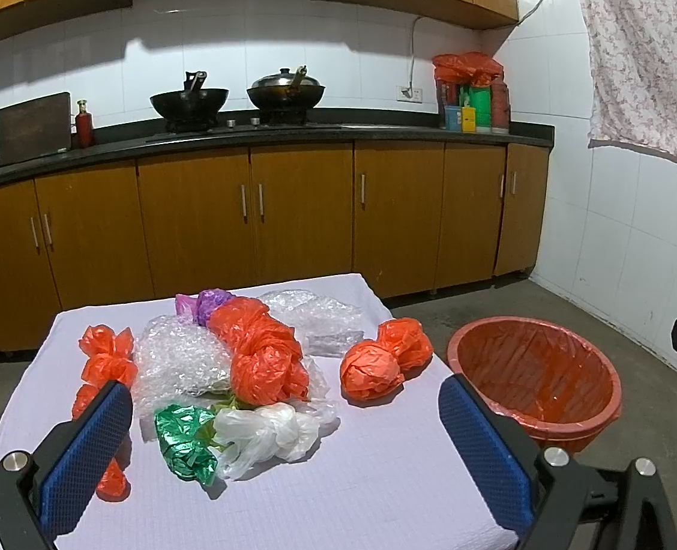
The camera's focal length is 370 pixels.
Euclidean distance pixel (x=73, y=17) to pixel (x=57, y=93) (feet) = 1.3
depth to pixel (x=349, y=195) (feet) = 4.5
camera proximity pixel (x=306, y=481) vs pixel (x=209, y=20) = pixel (x=306, y=481)
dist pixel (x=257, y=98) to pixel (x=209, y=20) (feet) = 1.9
